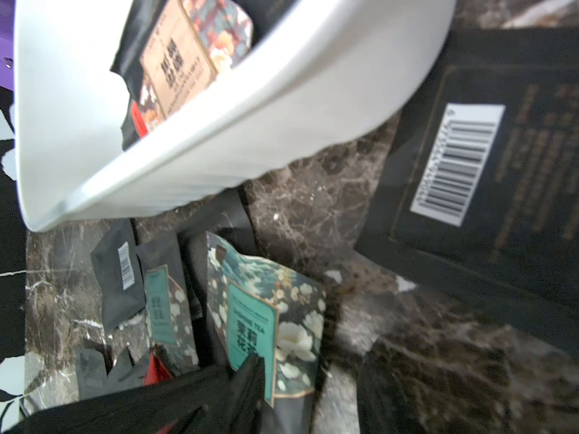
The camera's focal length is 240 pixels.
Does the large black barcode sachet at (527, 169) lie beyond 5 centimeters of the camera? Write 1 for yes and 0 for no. 1
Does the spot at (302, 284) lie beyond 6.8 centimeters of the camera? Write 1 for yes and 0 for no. 1
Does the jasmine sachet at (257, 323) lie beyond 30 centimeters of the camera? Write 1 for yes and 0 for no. 0
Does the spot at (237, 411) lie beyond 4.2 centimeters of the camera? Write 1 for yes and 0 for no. 1
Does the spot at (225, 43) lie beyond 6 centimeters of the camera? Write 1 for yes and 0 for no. 1
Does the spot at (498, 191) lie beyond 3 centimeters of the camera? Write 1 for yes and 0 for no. 1
